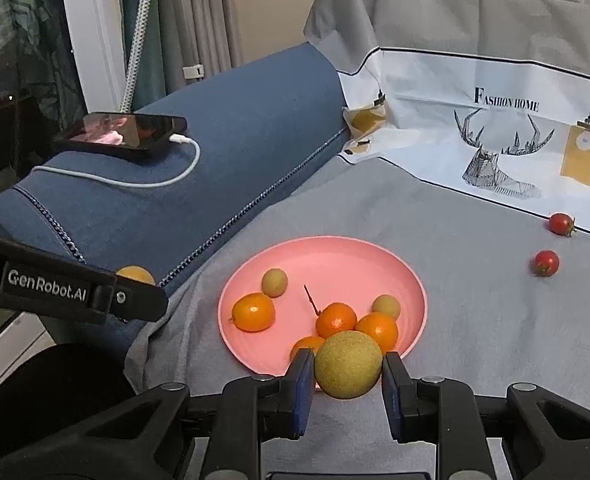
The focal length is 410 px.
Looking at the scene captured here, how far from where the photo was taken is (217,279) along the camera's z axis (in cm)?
42.4

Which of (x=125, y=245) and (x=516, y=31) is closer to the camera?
(x=125, y=245)

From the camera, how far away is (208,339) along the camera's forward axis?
14.94 inches

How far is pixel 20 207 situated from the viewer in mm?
332

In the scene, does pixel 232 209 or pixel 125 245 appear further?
pixel 232 209

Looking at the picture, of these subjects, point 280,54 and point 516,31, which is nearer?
point 516,31

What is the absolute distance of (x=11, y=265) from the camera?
0.342 feet

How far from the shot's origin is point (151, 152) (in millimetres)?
386

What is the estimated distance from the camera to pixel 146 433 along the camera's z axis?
0.231 feet

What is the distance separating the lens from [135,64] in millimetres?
770

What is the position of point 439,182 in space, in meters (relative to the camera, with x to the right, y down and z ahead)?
(0.215, -0.089, 0.594)

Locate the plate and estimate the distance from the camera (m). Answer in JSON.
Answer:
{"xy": [331, 247], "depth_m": 0.465}

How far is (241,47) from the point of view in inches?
44.14

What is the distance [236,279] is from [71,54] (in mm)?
969

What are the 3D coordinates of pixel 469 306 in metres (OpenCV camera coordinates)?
(0.178, 0.068, 0.396)

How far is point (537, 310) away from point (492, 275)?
6.9cm

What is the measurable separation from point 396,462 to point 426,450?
2.6 centimetres

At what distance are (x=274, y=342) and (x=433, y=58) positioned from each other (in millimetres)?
557
